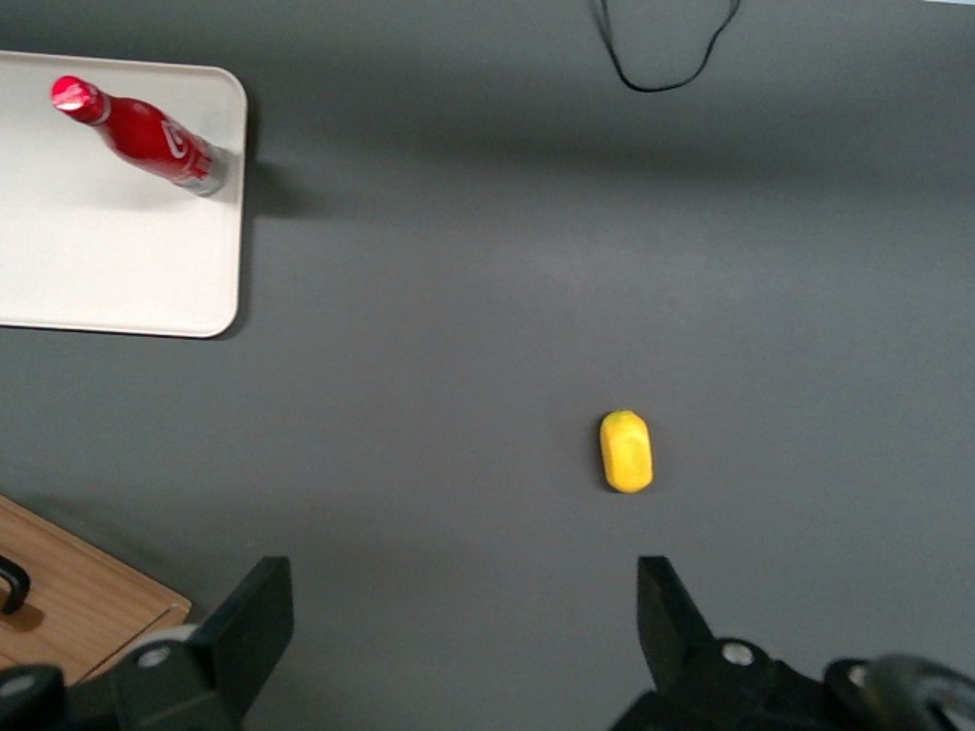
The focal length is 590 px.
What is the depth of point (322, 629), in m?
0.613
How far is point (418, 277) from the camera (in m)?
0.598
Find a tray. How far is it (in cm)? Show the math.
Location: (108, 242)
Opposite edges: (112, 330), (125, 61)
Apparent size = √((125 - 112)² + (330 - 61)²) = 269 px
Actual size ≈ 27.0 cm
Distance = focal length · actual size / apparent size = 590 · 27.0 / 269 = 59.2 cm
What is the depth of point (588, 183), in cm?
59.7
